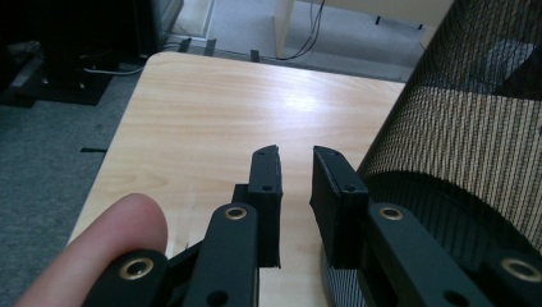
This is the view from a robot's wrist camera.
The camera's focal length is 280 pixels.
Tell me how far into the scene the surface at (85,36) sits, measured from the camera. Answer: 1.12 metres
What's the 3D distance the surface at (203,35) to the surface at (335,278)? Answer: 1.69 metres
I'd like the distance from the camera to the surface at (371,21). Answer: 2.19 metres
